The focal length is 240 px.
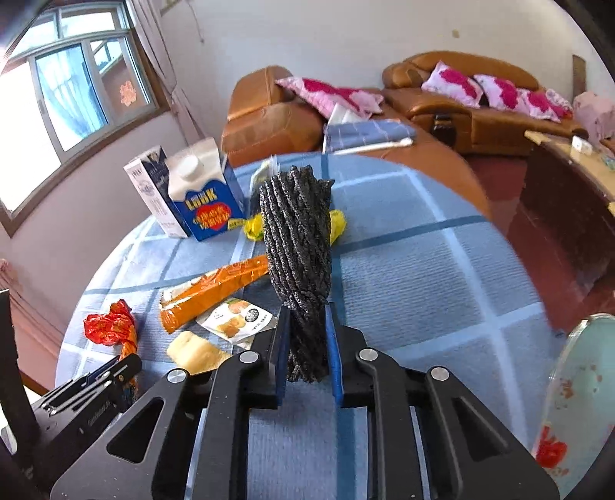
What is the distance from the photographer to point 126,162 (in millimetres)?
1294

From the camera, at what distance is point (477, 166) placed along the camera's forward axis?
1303 mm

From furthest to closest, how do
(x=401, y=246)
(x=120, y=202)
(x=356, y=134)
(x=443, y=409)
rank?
(x=120, y=202) → (x=356, y=134) → (x=401, y=246) → (x=443, y=409)

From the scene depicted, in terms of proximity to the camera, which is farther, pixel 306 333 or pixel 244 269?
pixel 244 269

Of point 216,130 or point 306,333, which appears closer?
point 306,333

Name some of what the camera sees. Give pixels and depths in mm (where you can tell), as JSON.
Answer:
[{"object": "pale green plate", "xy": [577, 392]}, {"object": "dark grey knitted cloth", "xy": [296, 235], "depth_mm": 120}]

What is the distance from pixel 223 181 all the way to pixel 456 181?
71.0 centimetres

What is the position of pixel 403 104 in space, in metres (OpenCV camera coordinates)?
(0.709, -1.066, 1.359)

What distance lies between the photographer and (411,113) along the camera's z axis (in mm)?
1262

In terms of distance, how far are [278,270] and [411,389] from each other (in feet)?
0.284

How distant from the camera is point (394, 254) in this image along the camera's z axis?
7.47 inches

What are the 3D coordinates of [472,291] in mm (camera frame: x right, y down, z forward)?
(122, 28, 139)

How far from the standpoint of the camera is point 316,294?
120 mm

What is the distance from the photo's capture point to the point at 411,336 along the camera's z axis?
0.138 meters

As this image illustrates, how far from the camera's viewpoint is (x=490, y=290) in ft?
0.437

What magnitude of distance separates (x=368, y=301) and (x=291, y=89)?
1.277 meters

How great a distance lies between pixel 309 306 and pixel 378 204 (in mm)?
163

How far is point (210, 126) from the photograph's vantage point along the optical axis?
2.148 metres
